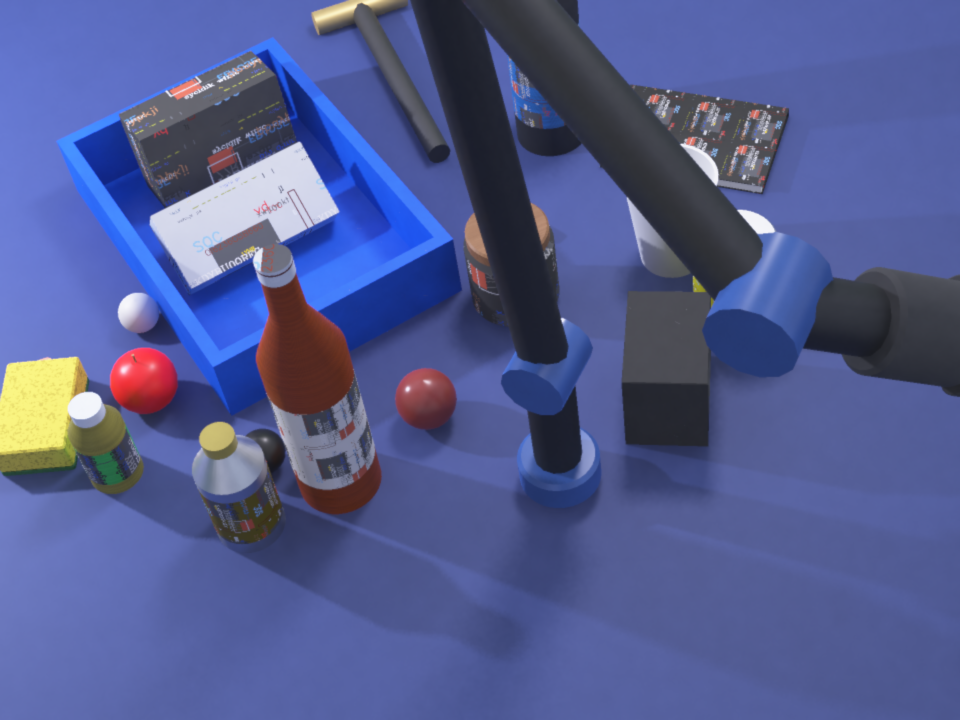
A straight line from the bottle at column 103, row 444 to the sponge at column 39, row 415 would be 0.11 meters long.
Relative to the camera, the bottle at column 103, row 444 sits at a depth of 1.45 meters.
From where the picture was taken, the sponge at column 39, row 415 is about 1.53 meters away.
The actual distance between the point at column 947, row 75 and the point at column 915, row 107 is close to 0.06 meters.
From where the picture was taken, the point at column 427, row 412 is about 1.48 meters away.
The depth at the point at column 327, row 296 is 1.53 meters.
Between the point at column 39, row 709 and the point at column 947, row 75, the one more in the foreground is the point at column 39, row 709.
